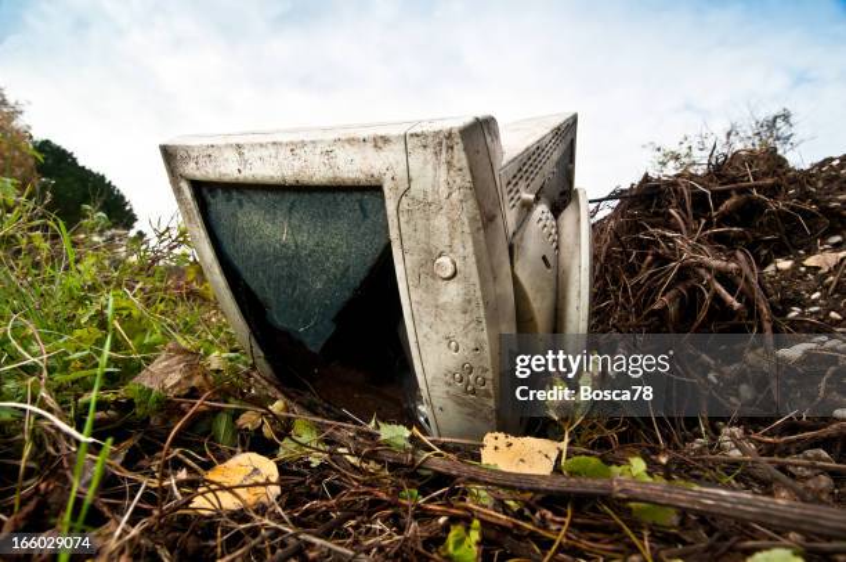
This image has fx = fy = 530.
- Let's figure out how wide the dirty white monitor casing at pixel <431, 230> is. [cm]
= 46.1
- Find which of the broken glass screen at pixel <295, 249> and the dirty white monitor casing at pixel <431, 230> lies farther from the camera.
= broken glass screen
- Distance from the broken glass screen at pixel <295, 249> to the dirty white monitor casing at pixel <431, 230> in cm?
= 17.8
